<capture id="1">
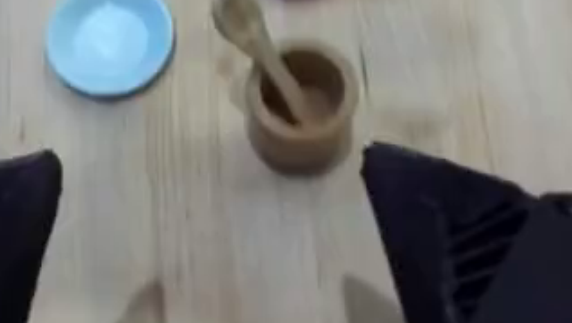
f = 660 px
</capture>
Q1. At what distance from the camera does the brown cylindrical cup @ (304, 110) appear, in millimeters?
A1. 363 mm

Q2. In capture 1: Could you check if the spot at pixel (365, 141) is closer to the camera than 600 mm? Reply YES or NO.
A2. YES

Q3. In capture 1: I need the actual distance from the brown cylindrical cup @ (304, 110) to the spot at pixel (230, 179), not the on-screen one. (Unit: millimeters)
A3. 61 mm

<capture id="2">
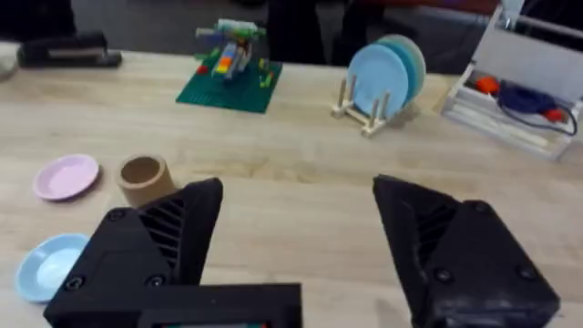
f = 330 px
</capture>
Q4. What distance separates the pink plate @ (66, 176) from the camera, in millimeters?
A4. 454 mm

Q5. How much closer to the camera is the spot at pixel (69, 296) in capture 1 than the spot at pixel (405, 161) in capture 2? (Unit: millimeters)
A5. 141 mm

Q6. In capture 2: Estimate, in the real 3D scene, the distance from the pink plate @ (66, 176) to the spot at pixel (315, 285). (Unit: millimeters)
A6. 364 mm

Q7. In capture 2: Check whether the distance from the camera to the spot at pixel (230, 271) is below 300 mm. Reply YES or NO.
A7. NO

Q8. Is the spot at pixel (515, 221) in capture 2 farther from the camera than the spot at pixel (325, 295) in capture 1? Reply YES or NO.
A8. YES

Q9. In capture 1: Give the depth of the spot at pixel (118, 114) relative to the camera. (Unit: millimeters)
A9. 390 mm

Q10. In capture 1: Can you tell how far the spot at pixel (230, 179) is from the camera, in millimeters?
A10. 386 mm

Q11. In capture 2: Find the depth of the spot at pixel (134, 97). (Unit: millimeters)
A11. 589 mm

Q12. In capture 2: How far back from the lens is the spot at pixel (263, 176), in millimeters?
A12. 474 mm

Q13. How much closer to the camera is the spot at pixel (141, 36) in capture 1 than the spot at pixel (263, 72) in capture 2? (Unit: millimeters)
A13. 253 mm

